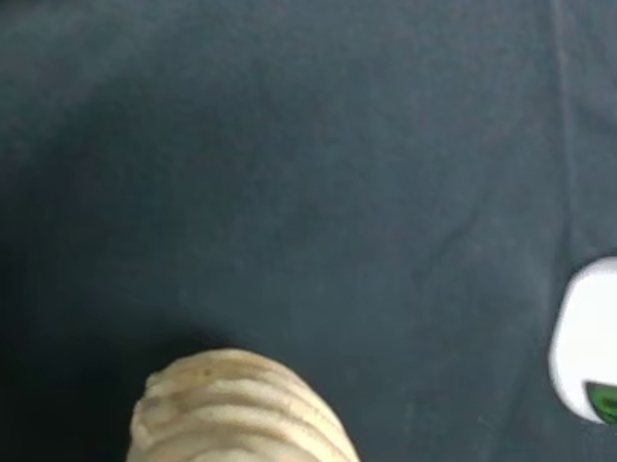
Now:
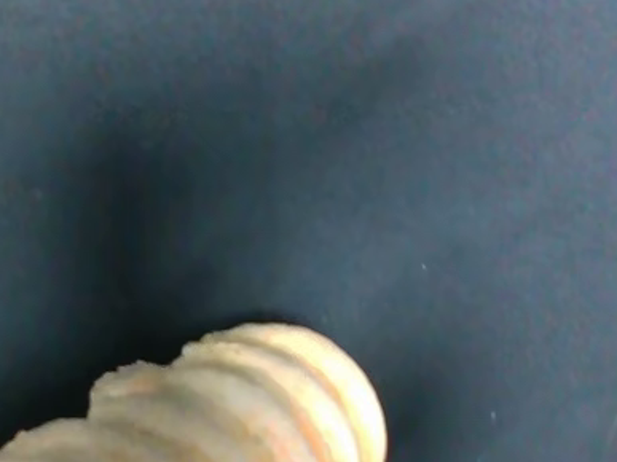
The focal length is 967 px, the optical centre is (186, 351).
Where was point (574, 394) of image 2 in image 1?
[359, 389]
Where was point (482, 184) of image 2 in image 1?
[224, 203]
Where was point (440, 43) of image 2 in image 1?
[153, 75]
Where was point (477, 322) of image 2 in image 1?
[247, 336]
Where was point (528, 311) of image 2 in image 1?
[296, 318]
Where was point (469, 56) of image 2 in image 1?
[186, 83]
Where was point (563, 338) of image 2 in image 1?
[337, 338]
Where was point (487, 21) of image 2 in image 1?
[197, 47]
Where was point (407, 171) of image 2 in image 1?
[144, 202]
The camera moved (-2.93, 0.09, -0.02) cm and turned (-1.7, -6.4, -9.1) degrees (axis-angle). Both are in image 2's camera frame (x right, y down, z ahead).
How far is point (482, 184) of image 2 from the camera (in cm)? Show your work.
Same point in image 1: (224, 203)
Lens distortion: small
With the camera's turn undone = (224, 203) rotated by (1.7, 6.4, 9.1) degrees = (359, 188)
Disparity in x = 359 - 482 = -123 px
Pixels from centre = 359 - 186 = 173 px
Depth = (focal length · move right - pixels from centre · move ahead) / disparity = (967 · (-2.93) - 173 · (-0.02)) / (-123) = (-2833.31 - (-3.46)) / (-123) = -2829.85 / (-123) = 23.0 cm
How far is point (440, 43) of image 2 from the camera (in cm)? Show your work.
Same point in image 1: (153, 75)
Lens distortion: small
With the camera's turn undone = (153, 75) rotated by (1.7, 6.4, 9.1) degrees = (308, 49)
Disparity in x = 308 - 440 = -132 px
Pixels from centre = 308 - 186 = 122 px
Depth = (focal length · move right - pixels from centre · move ahead) / disparity = (967 · (-2.93) - 122 · (-0.02)) / (-132) = (-2833.31 - (-2.44)) / (-132) = -2830.87 / (-132) = 21.4 cm
